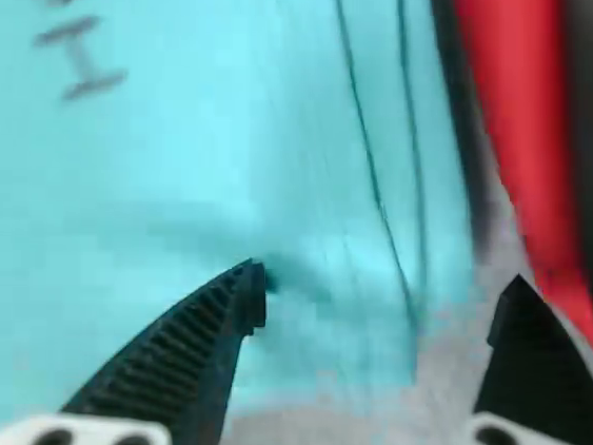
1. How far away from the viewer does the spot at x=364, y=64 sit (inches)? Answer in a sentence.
Along the camera's viewing axis, the spot at x=364, y=64 is 4.3 in out.
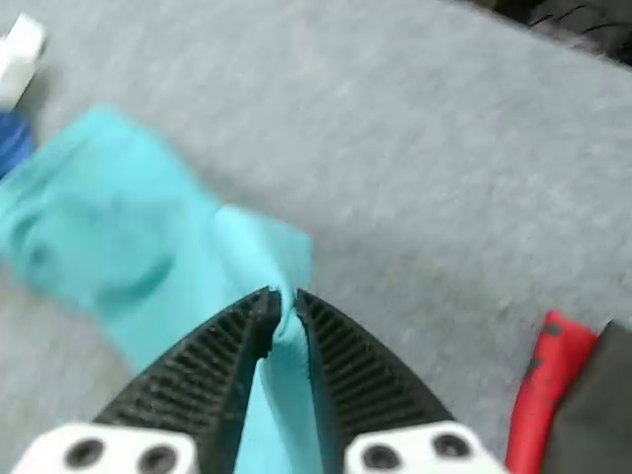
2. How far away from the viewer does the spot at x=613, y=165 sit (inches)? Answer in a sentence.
Along the camera's viewing axis, the spot at x=613, y=165 is 12.5 in out.
